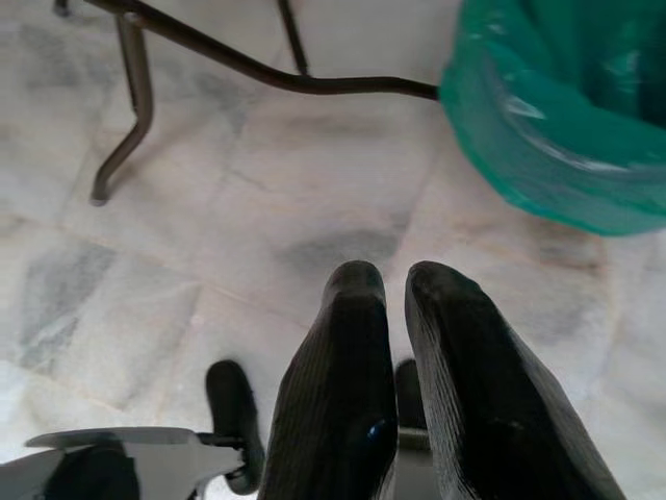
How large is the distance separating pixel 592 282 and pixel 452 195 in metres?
0.24

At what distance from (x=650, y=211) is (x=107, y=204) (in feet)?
2.64

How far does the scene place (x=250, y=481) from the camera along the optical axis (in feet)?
1.98

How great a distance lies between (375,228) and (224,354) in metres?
0.32

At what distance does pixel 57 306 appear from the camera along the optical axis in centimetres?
75.1

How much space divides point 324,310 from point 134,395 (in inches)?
29.21

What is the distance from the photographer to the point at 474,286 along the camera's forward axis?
0.260 feet

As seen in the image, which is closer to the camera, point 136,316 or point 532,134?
point 532,134

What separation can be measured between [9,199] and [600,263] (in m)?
1.06

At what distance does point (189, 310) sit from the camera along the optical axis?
0.70 m

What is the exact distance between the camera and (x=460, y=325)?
68 millimetres

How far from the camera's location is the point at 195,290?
0.70 metres

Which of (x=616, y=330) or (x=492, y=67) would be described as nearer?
(x=492, y=67)

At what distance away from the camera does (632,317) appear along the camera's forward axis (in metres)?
0.60

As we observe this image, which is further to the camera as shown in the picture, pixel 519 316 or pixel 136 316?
pixel 136 316

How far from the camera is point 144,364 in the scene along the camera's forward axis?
0.70 metres

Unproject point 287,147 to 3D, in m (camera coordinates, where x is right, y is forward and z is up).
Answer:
(-0.078, 0.715, 0.170)

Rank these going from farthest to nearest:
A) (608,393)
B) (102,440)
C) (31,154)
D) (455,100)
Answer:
1. (31,154)
2. (608,393)
3. (455,100)
4. (102,440)

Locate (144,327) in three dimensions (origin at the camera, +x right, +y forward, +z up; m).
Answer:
(-0.321, 0.711, -0.136)

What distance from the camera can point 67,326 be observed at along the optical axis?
740 mm

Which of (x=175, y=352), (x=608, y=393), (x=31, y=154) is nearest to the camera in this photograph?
(x=608, y=393)

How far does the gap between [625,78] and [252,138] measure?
0.54 meters

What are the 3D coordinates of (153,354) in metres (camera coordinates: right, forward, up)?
(-0.301, 0.701, -0.180)
